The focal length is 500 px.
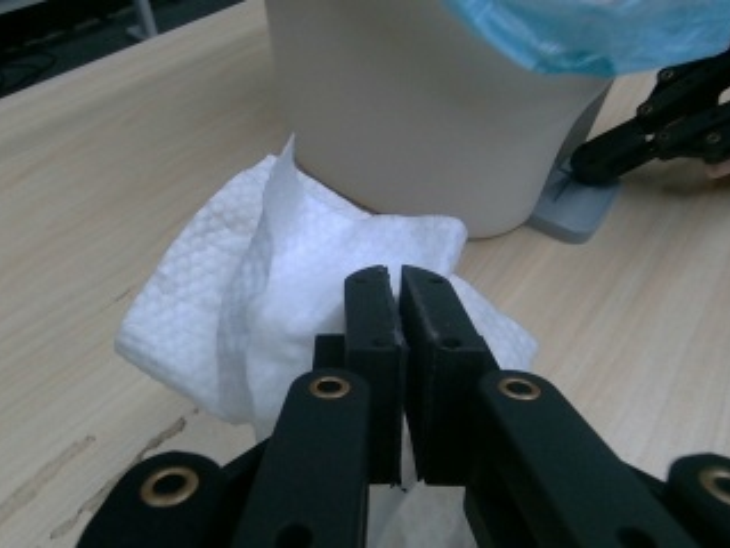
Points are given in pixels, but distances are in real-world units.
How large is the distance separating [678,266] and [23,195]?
0.392 metres

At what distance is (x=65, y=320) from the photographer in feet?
0.792

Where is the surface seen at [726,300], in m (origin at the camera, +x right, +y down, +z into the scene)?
(0.186, 0.013, 0.259)

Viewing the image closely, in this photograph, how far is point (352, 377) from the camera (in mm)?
74

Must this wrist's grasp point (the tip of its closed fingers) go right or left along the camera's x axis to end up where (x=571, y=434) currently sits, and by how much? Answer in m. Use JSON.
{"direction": "right", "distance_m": 0.020}

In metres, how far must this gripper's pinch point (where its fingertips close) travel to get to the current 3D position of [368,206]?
0.187

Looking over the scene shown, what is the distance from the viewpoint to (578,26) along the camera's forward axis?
6.36 inches

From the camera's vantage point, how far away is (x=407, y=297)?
0.108 m

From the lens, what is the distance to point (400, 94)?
22.8 centimetres

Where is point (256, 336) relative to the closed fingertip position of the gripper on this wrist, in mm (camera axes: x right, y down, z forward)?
(-33, 8, 8)

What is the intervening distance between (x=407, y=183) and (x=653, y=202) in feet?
0.531

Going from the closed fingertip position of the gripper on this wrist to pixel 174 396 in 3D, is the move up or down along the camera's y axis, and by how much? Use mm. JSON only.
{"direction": "down", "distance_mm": 47}

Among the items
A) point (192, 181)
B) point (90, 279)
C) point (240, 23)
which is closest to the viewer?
point (90, 279)

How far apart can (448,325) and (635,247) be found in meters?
0.242

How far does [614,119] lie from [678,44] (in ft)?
0.691

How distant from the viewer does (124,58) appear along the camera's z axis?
437 mm

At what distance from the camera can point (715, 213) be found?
0.304m

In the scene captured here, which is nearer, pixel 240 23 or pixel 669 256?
pixel 669 256

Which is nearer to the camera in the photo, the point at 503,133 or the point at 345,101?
the point at 503,133

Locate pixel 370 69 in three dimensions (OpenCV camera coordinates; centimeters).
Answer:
(0.2, -9.4, 22.8)

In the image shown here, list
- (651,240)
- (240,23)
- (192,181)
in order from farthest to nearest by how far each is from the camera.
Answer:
(240,23) → (192,181) → (651,240)

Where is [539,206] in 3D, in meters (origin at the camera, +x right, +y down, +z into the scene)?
(0.100, -0.039, 0.289)

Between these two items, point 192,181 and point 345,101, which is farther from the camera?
point 192,181

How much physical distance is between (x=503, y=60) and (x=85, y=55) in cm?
222.4

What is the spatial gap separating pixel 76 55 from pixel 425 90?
2.211 metres

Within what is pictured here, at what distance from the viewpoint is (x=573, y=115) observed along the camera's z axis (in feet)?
0.759

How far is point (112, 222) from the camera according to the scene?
0.950ft
